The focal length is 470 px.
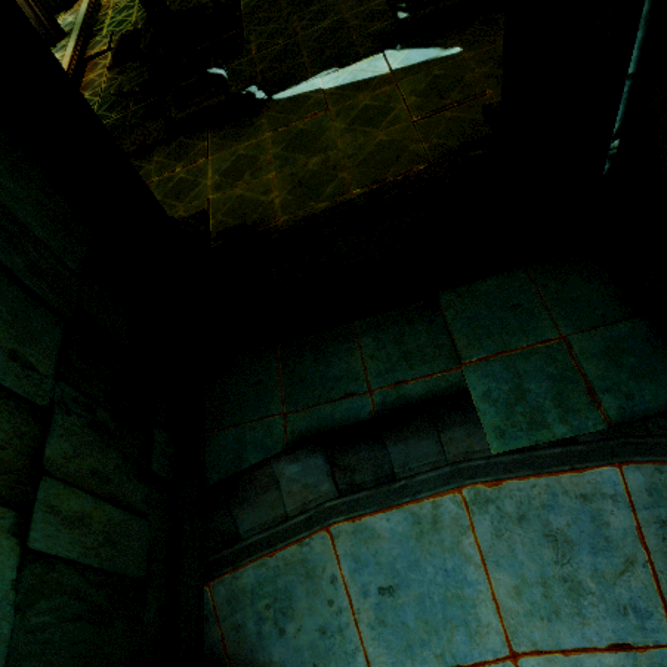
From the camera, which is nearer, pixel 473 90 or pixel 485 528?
pixel 485 528

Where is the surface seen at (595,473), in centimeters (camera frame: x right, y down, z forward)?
(178, 98, 329)

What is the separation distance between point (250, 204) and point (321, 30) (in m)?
6.59

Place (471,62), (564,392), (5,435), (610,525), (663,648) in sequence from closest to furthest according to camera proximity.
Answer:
(5,435)
(663,648)
(610,525)
(564,392)
(471,62)

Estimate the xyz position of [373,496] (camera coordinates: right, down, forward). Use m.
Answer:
(0.30, 1.26, 3.57)

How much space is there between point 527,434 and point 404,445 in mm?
897

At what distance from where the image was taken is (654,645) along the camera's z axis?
8.82ft

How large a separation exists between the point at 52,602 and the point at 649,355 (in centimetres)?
420

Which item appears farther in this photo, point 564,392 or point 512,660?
point 564,392

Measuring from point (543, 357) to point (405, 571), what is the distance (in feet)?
6.46

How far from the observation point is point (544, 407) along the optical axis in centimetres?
363

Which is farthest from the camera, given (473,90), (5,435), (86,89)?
(86,89)

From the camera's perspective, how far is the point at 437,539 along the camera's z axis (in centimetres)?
329

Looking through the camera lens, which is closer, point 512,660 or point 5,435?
point 5,435

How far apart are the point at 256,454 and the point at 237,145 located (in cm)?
617

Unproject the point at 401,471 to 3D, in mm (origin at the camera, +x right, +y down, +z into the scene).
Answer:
(521, 1080, 3631)

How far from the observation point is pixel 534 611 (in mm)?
2909

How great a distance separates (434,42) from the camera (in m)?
8.35

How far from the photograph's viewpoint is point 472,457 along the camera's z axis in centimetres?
356

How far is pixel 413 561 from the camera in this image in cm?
324

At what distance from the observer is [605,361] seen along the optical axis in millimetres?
3672

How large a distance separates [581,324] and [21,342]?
13.1 feet

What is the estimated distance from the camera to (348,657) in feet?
9.81
